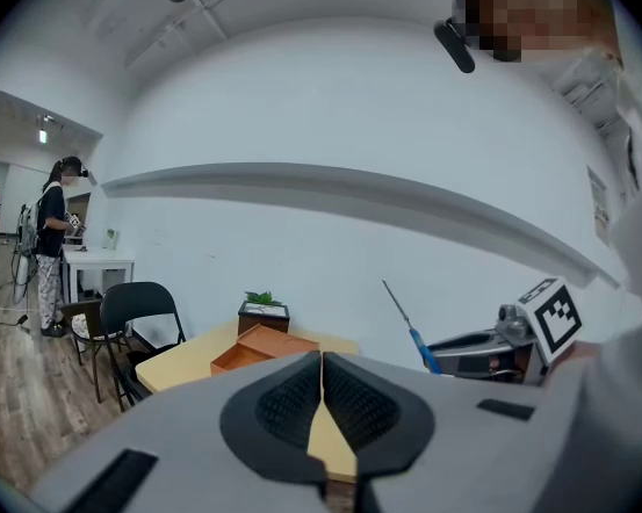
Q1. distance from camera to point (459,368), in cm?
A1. 14.3

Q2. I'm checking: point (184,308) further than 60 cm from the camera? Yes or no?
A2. Yes.

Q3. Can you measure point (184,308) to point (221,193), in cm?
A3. 84.6

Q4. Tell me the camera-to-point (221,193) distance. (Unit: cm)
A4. 99.7

